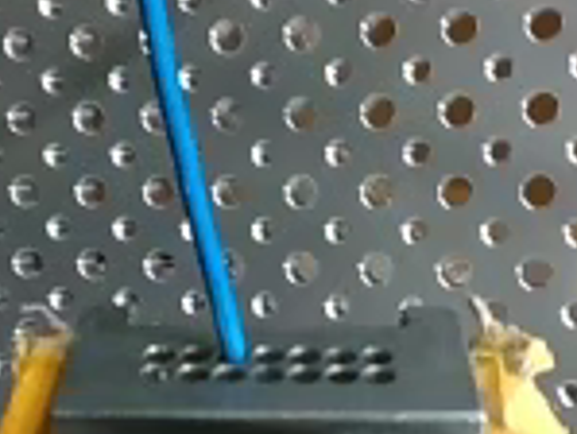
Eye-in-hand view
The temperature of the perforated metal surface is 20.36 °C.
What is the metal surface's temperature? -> The perforated metal surface is at 20.36 °C.
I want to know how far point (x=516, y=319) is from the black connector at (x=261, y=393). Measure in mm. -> About 190 mm, straight-line.
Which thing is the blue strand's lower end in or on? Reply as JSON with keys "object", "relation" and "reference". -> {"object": "blue strand's lower end", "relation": "in or on", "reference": "dark block with holes"}
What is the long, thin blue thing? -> A blue wire or cable
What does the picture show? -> A blue wire runs down to a dark block with two rows of holes, in front of a perforated metal surface, with yellow pieces at both lower edges.
